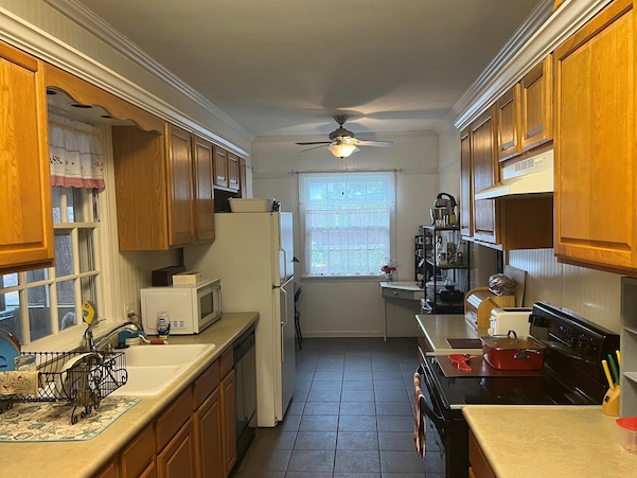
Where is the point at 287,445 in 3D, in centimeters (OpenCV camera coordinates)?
(-21, 145, 340)

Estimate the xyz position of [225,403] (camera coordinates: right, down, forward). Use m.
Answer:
(-0.55, 0.97, 2.88)

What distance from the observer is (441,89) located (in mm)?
4003

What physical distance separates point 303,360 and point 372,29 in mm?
3729

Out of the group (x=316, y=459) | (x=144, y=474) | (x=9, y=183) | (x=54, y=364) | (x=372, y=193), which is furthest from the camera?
(x=372, y=193)

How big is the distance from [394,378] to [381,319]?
5.28 ft

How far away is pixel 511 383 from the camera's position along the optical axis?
84.6 inches

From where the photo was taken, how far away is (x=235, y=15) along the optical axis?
8.09 ft

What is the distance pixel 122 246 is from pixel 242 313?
109 centimetres

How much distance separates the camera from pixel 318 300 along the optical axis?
6.35m

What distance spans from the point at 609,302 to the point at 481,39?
171 centimetres

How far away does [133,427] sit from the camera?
1676mm

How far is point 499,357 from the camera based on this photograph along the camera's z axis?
2309mm

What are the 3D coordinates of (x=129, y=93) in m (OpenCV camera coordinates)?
(-0.94, -0.72, 2.45)

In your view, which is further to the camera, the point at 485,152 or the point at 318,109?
the point at 318,109

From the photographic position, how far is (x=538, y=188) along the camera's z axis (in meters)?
1.77

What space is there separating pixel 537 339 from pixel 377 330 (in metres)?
3.95

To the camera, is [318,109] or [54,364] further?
[318,109]

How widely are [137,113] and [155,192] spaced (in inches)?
20.8

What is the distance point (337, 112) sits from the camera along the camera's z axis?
4.75 meters

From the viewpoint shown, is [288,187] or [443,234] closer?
[443,234]

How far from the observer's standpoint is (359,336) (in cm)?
633

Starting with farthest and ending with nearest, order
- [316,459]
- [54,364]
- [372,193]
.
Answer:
[372,193], [316,459], [54,364]
